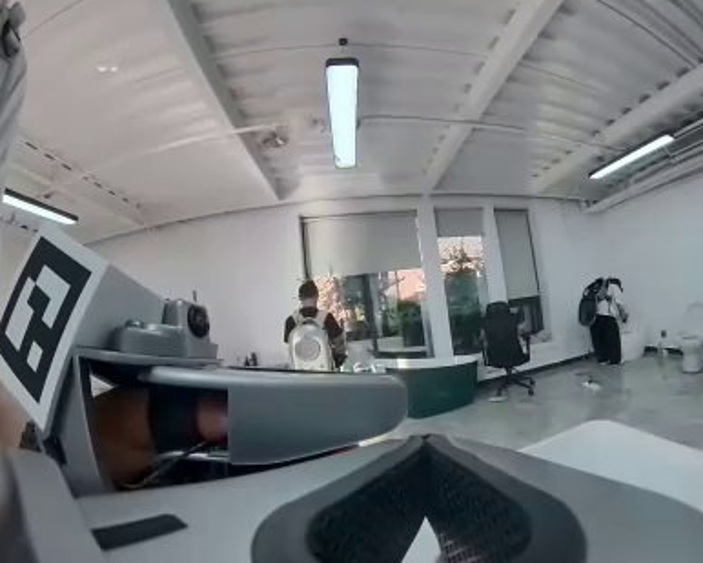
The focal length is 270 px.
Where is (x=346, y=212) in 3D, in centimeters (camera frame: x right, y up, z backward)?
(-7.7, 91.7, -368.9)

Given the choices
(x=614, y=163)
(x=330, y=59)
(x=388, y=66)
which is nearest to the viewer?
(x=330, y=59)

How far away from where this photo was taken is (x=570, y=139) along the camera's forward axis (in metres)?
2.142

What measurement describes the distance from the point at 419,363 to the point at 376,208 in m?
2.095

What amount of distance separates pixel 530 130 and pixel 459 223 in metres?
1.730

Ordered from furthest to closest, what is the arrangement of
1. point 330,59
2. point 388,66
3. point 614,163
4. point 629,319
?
point 629,319
point 614,163
point 388,66
point 330,59

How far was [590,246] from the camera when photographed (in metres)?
3.470

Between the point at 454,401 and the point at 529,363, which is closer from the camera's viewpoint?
the point at 454,401

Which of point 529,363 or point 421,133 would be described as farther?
point 529,363

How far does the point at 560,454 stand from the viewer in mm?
756

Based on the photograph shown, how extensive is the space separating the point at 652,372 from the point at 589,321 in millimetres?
1176

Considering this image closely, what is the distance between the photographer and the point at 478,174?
3.265 meters

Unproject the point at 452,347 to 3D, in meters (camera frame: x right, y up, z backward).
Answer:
(1.384, -0.921, -3.576)

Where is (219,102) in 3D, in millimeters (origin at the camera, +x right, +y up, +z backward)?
(-959, 1210, -1750)

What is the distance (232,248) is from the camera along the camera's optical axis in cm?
356.8

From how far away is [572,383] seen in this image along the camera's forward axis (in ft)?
8.235

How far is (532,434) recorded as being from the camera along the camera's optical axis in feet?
5.799

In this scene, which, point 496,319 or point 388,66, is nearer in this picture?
point 388,66

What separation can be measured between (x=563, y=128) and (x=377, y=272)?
282.5cm

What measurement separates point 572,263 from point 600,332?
1230 mm

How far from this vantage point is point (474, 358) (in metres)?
2.970

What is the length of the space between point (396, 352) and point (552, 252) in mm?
2918

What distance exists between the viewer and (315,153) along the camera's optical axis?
9.405 ft
